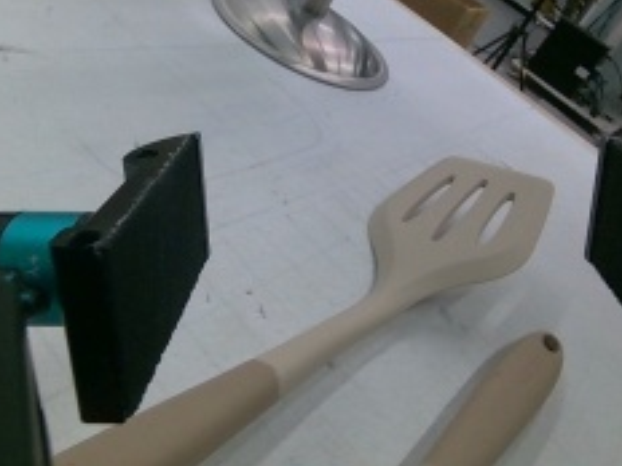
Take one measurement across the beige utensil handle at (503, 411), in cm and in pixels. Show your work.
Actual span: about 2.1 cm
Edges: (473, 392), (523, 424)
Apparent span = sqrt((523 - 473)^2 + (424 - 392)^2) = 59 px
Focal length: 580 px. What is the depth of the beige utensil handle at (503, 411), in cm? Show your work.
Depth = focal length * actual span / apparent span = 580 * 2.1 / 59 = 20.6 cm
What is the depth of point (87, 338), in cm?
6.8
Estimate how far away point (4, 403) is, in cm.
4.8
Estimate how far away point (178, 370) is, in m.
0.179
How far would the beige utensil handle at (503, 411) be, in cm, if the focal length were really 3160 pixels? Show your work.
Depth = focal length * actual span / apparent span = 3160 * 2.1 / 59 = 112.5 cm
